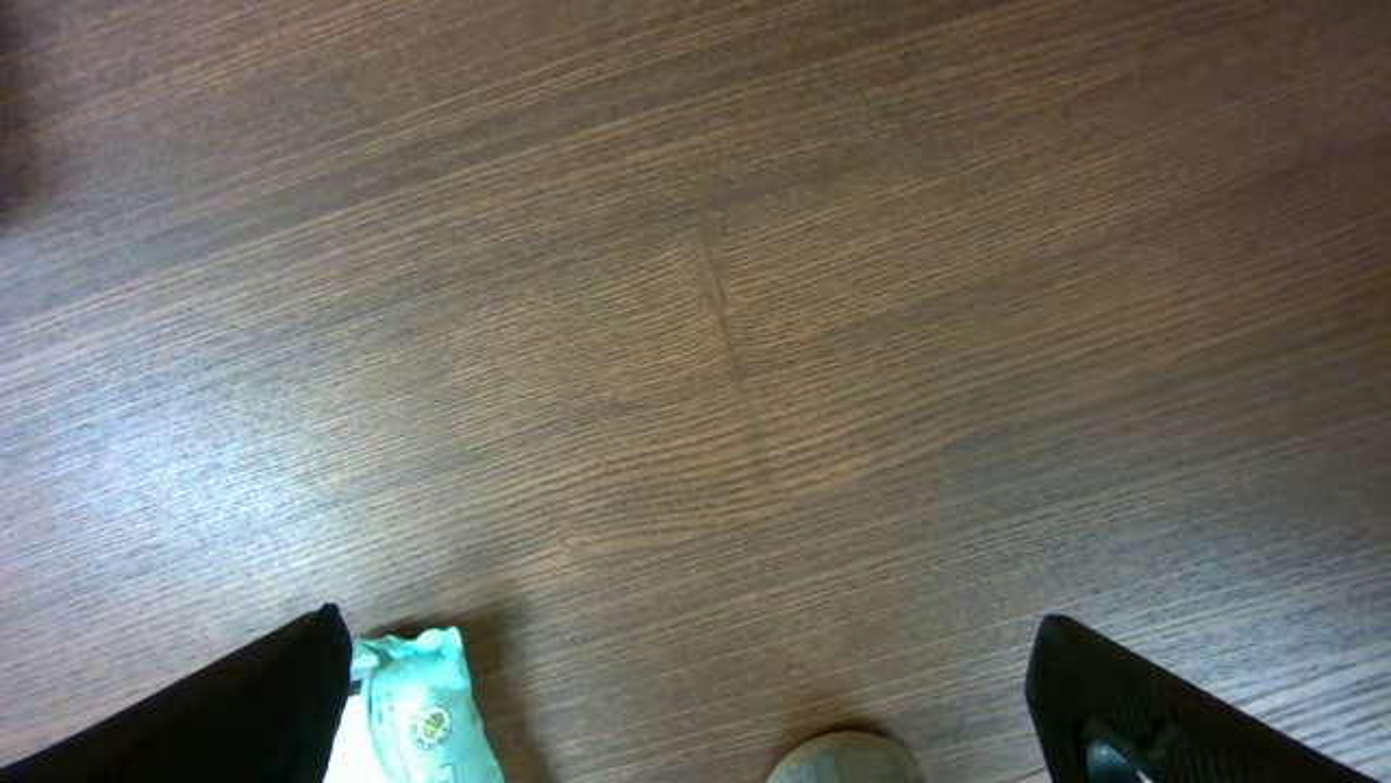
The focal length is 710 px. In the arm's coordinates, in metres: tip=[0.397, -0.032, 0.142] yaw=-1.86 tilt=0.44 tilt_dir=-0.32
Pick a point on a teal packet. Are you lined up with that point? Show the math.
Teal packet: pixel (414, 725)
Going straight down, the gripper lands at: (684, 496)
Offset right in the picture ~ -0.082 m
Offset up in the picture ~ -0.067 m
Picture right, in the arm's axes = (cos(yaw), sin(yaw)) = (cos(-1.86), sin(-1.86)) = (-0.285, -0.958)
Picture up, in the arm's axes = (-sin(yaw), cos(yaw)) = (0.958, -0.285)
Move = offset right * picture right + offset up * picture up = -0.082 * (-0.285, -0.958) + (-0.067) * (0.958, -0.285) = (-0.041, 0.098) m
Goal = tip + move = (0.397, -0.032) + (-0.041, 0.098) = (0.356, 0.066) m
Distance to move = sqrt((-0.041)**2 + 0.098**2) = 0.106 m
Lined up (within 0.02 m)? 0.106 >= 0.02, so no
